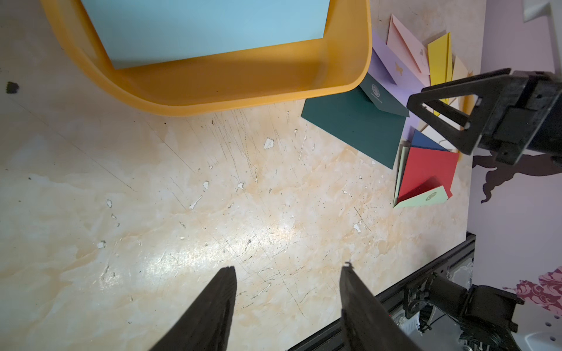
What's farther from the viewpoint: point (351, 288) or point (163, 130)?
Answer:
Point (163, 130)
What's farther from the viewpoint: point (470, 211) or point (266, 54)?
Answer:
Point (470, 211)
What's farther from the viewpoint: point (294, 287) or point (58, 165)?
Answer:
Point (294, 287)
